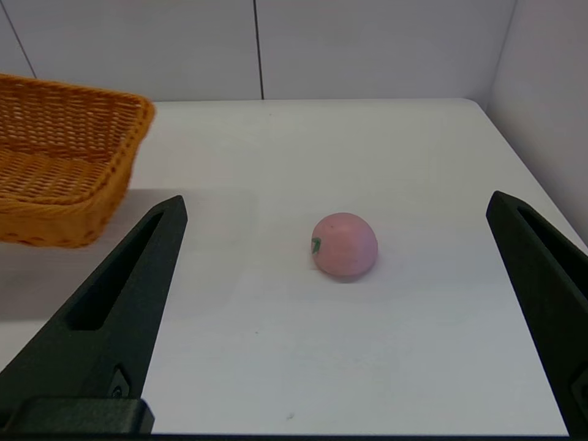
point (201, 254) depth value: 0.436 meters
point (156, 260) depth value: 0.098 meters
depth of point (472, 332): 0.370 meters
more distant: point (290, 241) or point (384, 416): point (290, 241)
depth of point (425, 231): 0.474 meters
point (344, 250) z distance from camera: 0.394 meters
